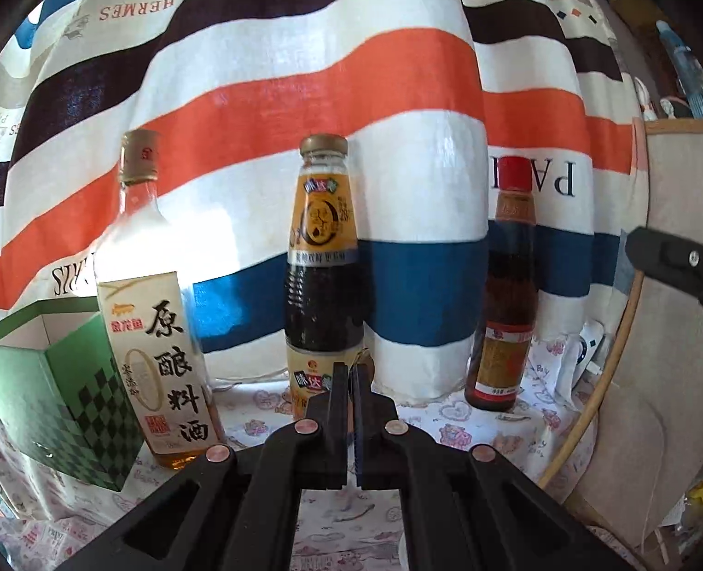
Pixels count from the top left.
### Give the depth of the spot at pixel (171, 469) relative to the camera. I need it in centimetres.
16.3 centimeters

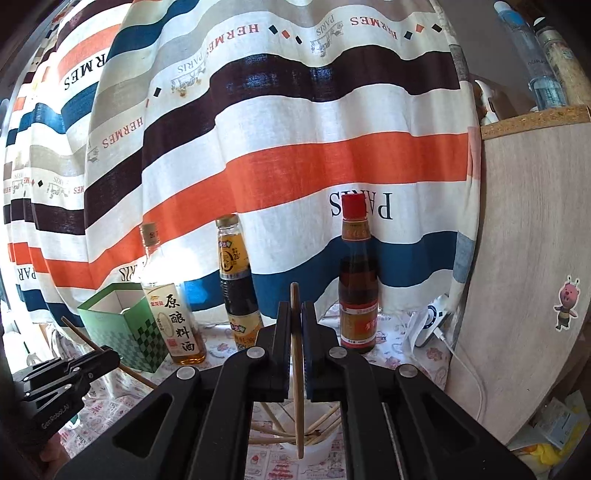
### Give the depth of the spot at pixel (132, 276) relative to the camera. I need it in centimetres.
39.5 centimeters

